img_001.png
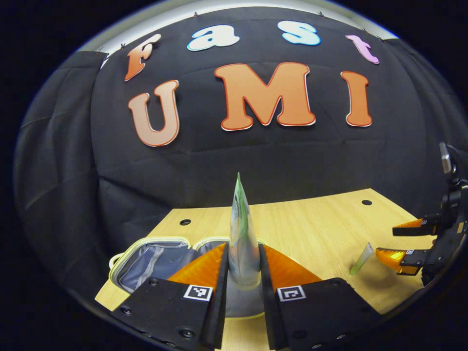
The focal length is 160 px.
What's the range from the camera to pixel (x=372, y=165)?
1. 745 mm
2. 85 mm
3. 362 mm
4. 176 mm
4
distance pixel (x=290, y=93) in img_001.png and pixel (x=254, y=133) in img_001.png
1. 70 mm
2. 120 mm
1
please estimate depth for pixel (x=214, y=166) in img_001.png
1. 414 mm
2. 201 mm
2
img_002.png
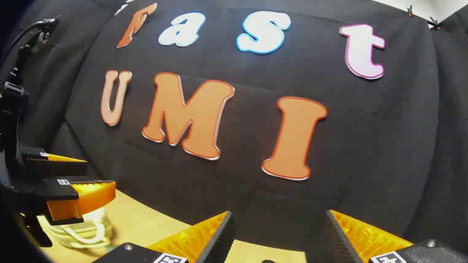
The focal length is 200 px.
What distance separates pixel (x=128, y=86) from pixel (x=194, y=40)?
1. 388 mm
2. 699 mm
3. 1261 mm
1
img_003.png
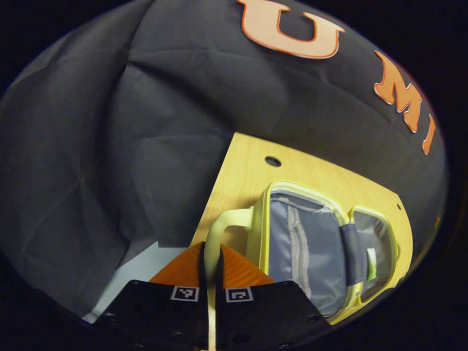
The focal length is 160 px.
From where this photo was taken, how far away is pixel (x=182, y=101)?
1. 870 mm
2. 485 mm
2
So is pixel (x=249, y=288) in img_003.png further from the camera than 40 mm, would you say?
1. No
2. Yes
2
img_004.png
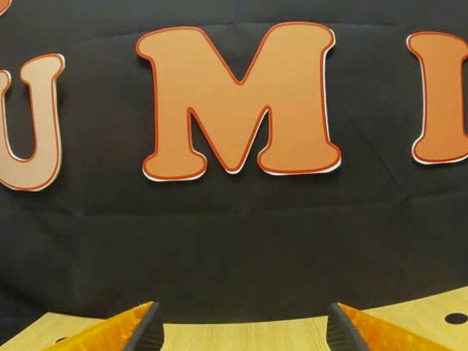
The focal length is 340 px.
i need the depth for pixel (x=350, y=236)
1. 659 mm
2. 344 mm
1
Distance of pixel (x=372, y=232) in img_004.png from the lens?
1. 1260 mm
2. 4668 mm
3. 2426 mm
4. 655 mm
4
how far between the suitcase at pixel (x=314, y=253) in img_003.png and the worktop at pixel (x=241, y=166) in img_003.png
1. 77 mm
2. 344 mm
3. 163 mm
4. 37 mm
2
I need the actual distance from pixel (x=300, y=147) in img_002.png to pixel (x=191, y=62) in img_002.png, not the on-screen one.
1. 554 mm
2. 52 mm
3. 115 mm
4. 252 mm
1
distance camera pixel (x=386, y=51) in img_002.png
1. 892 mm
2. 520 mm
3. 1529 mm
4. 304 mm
2
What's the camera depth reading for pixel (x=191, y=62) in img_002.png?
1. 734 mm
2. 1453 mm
1
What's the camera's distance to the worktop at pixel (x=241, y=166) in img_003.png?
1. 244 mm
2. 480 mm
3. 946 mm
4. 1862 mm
2
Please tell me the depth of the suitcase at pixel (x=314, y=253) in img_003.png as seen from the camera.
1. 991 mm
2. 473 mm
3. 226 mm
3
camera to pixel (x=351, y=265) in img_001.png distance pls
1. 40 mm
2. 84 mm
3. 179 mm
2
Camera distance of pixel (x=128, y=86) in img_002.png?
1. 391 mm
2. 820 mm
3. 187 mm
2
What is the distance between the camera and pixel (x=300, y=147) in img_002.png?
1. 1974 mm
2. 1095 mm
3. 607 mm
3
